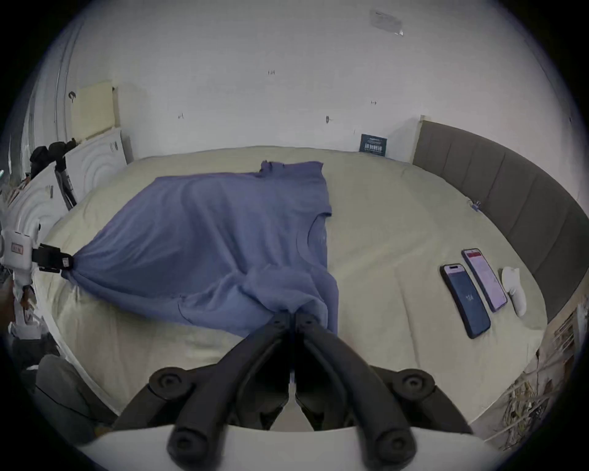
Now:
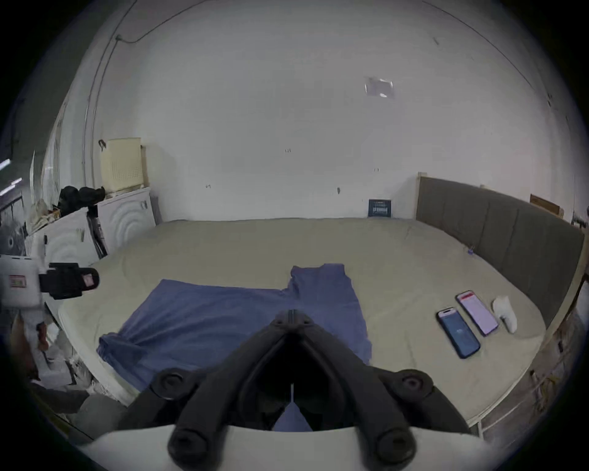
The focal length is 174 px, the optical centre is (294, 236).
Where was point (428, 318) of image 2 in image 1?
[431, 271]
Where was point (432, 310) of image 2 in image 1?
[436, 262]
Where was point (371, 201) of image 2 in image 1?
[364, 137]
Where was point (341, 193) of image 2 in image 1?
[330, 123]
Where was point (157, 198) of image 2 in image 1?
[129, 137]
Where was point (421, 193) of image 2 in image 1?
[421, 137]
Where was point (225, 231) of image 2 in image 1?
[193, 160]
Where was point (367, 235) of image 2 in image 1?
[356, 167]
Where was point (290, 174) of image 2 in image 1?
[273, 99]
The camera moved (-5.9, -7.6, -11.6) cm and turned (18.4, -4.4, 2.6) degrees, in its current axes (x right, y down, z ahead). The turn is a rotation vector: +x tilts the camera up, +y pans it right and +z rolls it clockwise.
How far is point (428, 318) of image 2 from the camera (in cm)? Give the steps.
Match in image 1: (431, 271)
Lens distortion: too large to triangulate
Estimated depth ≈ 30.8 cm
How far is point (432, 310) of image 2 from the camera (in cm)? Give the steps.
Match in image 1: (436, 262)
Lens distortion: too large to triangulate
Estimated depth ≈ 32.4 cm
